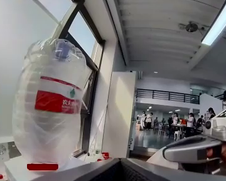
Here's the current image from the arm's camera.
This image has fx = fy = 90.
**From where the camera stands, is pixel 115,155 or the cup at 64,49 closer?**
the cup at 64,49

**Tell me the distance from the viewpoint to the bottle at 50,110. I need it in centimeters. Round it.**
about 25 cm

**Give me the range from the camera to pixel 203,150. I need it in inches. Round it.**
about 3 in

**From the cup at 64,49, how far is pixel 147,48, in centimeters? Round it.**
about 249 cm

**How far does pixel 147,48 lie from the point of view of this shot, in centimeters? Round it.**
about 236 cm

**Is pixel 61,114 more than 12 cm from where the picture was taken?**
yes

